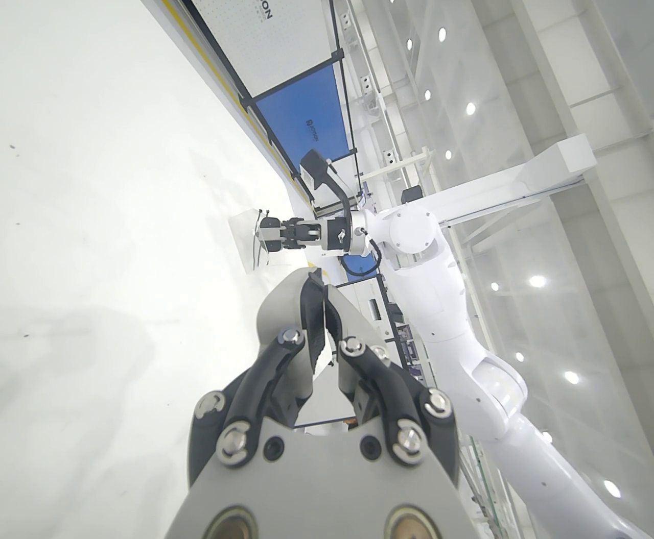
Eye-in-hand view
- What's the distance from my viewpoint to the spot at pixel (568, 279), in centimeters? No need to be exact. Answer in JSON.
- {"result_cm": 286}
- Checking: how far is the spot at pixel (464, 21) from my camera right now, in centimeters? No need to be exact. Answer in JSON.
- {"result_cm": 325}
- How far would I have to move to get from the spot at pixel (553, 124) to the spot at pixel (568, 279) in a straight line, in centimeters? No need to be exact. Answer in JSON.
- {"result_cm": 190}
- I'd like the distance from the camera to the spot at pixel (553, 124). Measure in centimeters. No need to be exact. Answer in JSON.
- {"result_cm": 272}
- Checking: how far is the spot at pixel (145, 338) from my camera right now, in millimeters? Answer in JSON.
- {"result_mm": 183}
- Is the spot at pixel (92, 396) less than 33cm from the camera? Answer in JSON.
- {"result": true}
